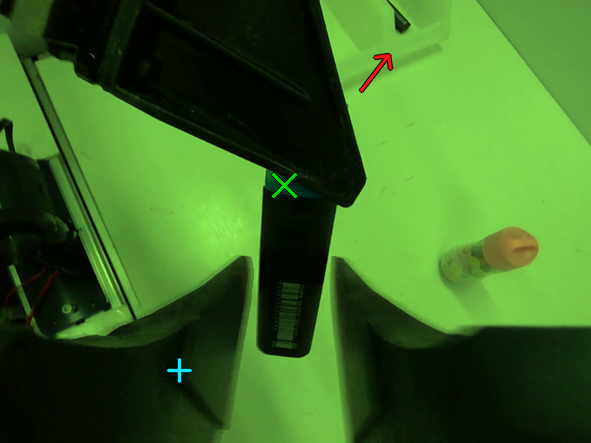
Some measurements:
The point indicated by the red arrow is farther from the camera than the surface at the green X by 39cm.
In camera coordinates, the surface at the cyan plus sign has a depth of 7cm.
